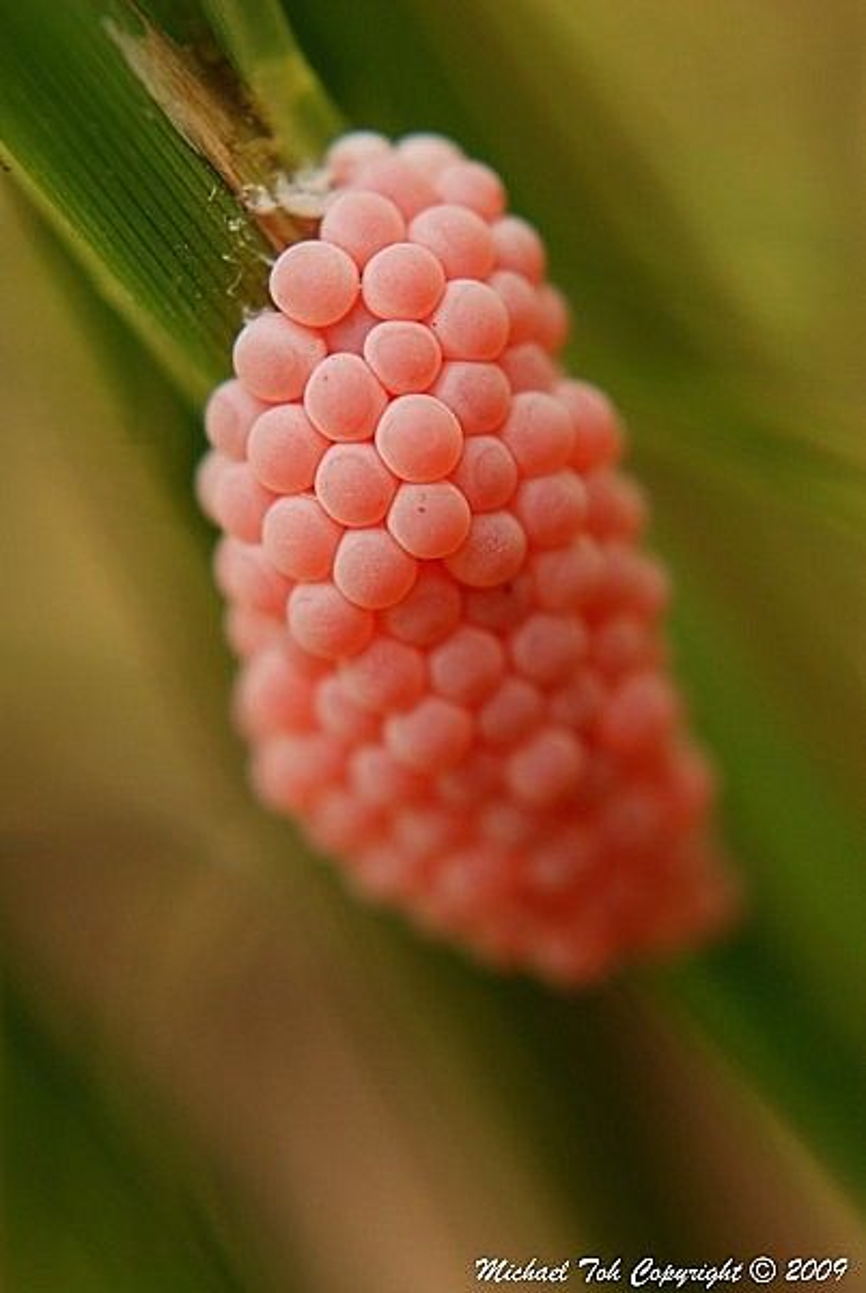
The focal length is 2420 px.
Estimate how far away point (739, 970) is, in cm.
10.7
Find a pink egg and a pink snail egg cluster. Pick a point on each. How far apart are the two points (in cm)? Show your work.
Pink egg: pixel (276, 356), depth ~ 7.8 cm
Pink snail egg cluster: pixel (451, 587), depth ~ 8.2 cm
Gap in the image plane ~ 0.9 cm
Depth gap = 8.2 - 7.8 = 0.4 cm
Total distance = sqrt(gap in the image plane**2 + depth gap**2) = sqrt(0.9**2 + 0.4**2) = 1.0 cm
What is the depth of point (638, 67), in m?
0.107
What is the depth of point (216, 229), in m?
0.078
